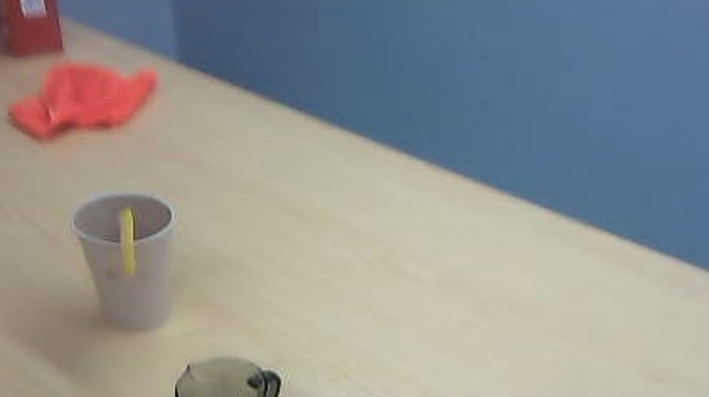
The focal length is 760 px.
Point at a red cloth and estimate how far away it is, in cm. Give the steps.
Pixel: (83, 95)
Endpoints: (11, 109), (155, 81)
Span in pixels = sqrt((155 - 11)^2 + (109 - 81)^2) = 147 px
Physical span ≈ 17.0 cm
Depth = focal length * physical span / span in pixels = 760 * 17.0 / 147 = 87.9 cm
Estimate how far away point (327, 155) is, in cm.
89.7
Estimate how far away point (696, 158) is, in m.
1.566
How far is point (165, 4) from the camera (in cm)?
263.6
